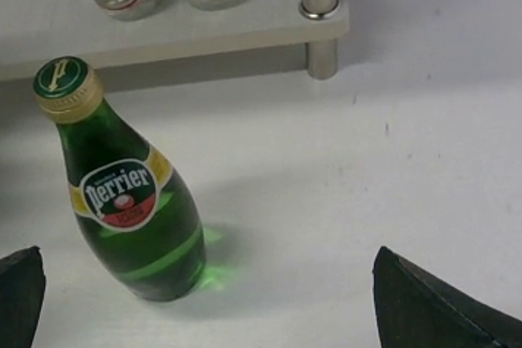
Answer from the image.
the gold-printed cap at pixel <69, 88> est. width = 0.027 m
